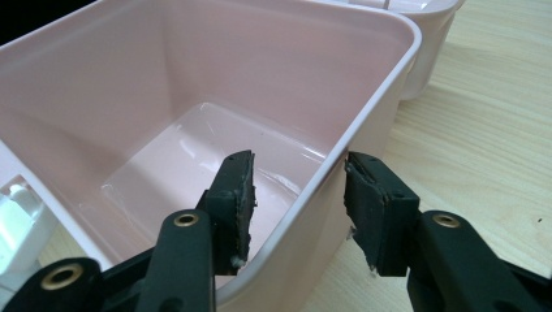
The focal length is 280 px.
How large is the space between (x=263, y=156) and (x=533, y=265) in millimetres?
198

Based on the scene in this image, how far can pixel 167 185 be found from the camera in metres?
0.24

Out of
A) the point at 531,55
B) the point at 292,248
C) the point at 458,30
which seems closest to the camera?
the point at 292,248

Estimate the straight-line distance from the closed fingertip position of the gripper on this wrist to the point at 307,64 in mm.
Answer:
125

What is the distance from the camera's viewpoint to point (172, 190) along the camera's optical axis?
0.24 metres

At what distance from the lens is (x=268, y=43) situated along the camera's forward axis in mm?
220

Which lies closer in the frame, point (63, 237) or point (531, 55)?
point (63, 237)

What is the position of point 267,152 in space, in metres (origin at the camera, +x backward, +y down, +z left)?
(-0.254, -0.002, 0.007)

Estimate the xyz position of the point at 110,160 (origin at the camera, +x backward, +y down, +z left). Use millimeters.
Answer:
(-253, 5, 149)

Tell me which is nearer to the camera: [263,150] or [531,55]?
[263,150]

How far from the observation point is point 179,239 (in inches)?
2.37

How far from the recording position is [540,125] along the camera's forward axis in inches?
9.41

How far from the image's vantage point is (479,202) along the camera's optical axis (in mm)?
204

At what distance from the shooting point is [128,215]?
0.23m

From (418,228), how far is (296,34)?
17.2 centimetres

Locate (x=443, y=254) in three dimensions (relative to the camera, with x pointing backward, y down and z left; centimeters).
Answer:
(-5.6, 2.0, -3.3)

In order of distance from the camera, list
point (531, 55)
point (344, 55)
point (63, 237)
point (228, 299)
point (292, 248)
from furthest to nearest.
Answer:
point (531, 55) > point (63, 237) > point (344, 55) > point (292, 248) > point (228, 299)

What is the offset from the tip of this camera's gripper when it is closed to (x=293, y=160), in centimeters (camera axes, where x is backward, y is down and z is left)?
(-13.3, -0.2, -0.7)

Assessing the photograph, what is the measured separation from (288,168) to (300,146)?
0.03 meters

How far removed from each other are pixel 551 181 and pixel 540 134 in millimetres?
49

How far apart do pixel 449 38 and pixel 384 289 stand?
307 mm

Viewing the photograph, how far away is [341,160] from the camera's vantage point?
93mm

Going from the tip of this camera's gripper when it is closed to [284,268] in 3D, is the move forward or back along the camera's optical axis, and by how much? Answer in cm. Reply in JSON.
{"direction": "back", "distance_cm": 2.6}

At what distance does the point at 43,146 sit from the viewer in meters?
0.21

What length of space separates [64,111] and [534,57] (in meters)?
0.44

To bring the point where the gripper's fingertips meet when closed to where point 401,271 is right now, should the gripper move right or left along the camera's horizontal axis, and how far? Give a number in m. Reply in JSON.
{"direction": "right", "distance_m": 0.024}
